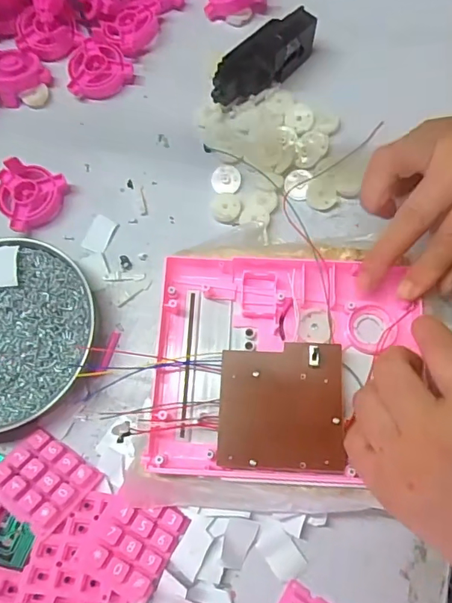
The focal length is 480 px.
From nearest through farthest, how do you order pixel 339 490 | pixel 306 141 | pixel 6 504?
pixel 339 490 < pixel 6 504 < pixel 306 141

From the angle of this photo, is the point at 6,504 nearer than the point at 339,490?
No

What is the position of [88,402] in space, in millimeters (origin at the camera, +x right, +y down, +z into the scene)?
(-96, 70, 339)

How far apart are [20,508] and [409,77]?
0.423 meters

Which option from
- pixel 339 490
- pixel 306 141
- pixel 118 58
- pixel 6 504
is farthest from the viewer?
pixel 118 58

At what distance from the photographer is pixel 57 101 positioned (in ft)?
1.381

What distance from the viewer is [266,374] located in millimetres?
292

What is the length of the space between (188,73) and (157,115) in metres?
0.048

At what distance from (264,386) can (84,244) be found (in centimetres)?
18.6

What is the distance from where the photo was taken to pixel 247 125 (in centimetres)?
39.1

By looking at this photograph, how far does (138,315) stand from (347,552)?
0.211m

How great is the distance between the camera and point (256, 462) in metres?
0.277

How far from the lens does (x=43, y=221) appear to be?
38.0cm

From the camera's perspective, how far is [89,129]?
0.410 metres

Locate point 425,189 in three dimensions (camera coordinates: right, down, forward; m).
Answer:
(0.114, -0.064, 0.273)

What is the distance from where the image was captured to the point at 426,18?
0.413 meters

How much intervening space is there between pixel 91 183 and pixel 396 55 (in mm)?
277

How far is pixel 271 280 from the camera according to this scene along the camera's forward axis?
0.317 metres

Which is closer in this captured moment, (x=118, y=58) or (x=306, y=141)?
(x=306, y=141)

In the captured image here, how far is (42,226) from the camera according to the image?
38.4 cm

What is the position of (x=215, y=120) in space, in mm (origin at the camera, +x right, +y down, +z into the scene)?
(-8, -148, 394)

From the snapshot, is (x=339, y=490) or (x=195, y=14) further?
(x=195, y=14)

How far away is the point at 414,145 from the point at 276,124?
13.4 cm
